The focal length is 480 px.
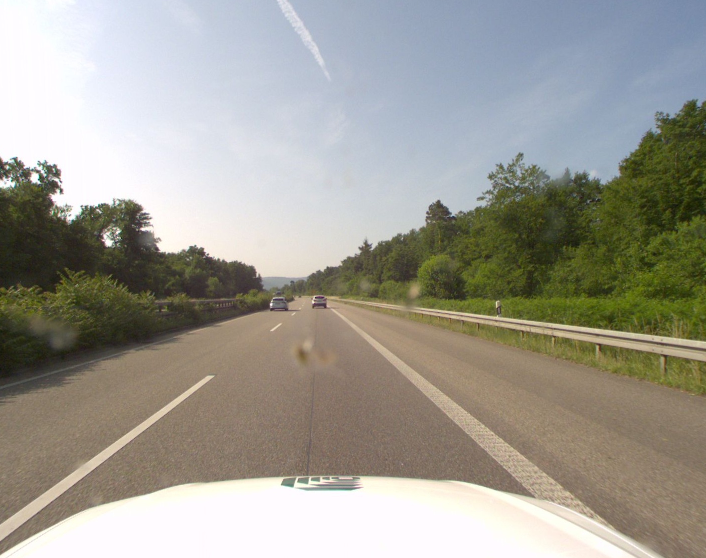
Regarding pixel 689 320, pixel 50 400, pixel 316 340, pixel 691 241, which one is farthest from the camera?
pixel 691 241

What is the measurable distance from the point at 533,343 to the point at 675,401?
6469mm

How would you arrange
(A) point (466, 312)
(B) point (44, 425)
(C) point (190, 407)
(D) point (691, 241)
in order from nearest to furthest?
(B) point (44, 425) < (C) point (190, 407) < (A) point (466, 312) < (D) point (691, 241)

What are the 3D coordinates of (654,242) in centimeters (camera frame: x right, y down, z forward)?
(1811, -216, 3111)

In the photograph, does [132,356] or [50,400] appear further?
[132,356]

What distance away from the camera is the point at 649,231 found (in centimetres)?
3752

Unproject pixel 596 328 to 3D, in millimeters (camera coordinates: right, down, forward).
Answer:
(6210, 1289, 13074)

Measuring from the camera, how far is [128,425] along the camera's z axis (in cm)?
557

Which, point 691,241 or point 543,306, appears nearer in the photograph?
point 543,306

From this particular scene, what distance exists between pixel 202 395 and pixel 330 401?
207cm

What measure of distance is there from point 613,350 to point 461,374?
4170 mm

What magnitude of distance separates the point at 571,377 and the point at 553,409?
2903 millimetres

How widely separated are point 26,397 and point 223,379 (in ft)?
10.5

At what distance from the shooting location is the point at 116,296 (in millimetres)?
17691

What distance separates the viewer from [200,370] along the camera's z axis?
996cm

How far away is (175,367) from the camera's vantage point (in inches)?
411

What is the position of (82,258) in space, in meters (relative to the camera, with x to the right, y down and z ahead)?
(-37.31, -2.72, 63.38)

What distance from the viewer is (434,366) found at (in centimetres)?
1046

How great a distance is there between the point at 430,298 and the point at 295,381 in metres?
26.3

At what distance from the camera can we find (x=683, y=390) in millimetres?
7880

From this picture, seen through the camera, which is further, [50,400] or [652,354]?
[652,354]

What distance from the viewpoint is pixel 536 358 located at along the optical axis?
11823 mm

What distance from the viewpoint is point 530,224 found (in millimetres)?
41933
